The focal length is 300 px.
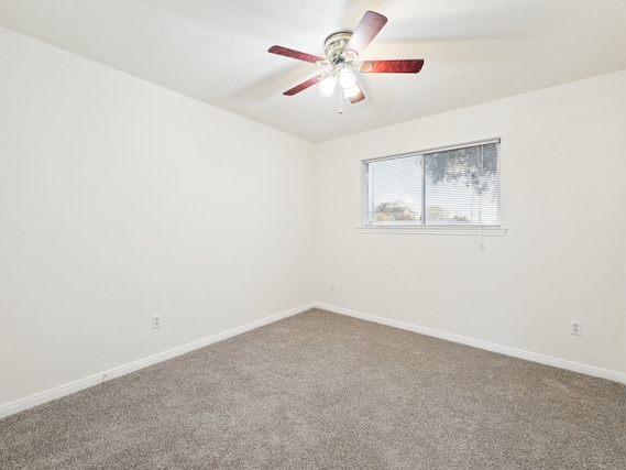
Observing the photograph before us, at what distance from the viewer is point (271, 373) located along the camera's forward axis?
2.40 m

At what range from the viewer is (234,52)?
2052mm

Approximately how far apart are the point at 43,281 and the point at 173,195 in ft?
3.64

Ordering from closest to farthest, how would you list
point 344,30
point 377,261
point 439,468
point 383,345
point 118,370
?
1. point 439,468
2. point 344,30
3. point 118,370
4. point 383,345
5. point 377,261

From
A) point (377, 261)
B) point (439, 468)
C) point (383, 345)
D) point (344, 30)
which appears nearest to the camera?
point (439, 468)

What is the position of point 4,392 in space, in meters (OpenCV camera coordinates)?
(-1.89, 0.96, 1.77)

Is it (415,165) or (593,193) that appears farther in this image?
(415,165)

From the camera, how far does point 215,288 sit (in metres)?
2.99

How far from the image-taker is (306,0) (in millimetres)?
1607

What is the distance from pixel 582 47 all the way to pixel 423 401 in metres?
2.55

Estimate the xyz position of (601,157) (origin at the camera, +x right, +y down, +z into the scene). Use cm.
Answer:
(221, -59, 246)

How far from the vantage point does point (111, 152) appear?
87.8 inches

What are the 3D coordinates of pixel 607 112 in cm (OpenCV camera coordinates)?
(224, -93, 244)

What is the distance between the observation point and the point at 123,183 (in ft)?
7.56

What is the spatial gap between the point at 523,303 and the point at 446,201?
3.83ft

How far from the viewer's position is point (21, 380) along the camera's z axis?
1830 millimetres

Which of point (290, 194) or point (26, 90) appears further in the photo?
point (290, 194)

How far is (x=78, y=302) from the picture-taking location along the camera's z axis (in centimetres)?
207

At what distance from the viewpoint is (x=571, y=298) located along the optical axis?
8.48ft

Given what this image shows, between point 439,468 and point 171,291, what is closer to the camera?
point 439,468

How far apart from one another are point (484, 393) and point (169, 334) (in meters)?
2.51

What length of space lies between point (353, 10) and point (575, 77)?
198 centimetres

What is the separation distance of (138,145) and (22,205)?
0.88 meters
